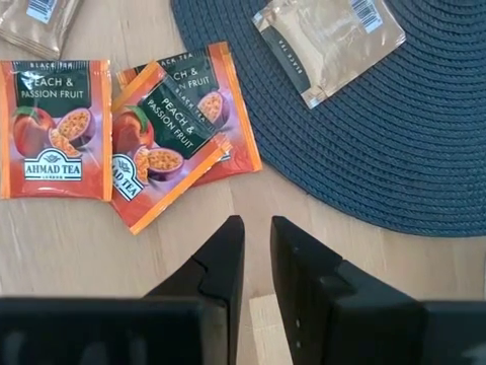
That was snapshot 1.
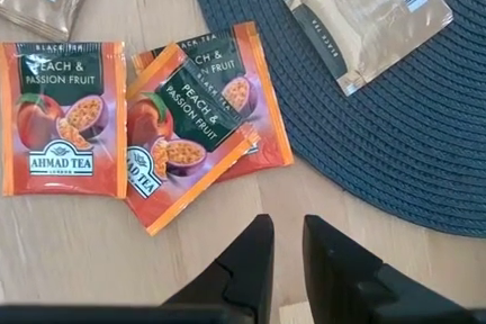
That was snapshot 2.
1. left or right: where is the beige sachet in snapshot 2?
Right.
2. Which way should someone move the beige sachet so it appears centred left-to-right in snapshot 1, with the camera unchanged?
Left.
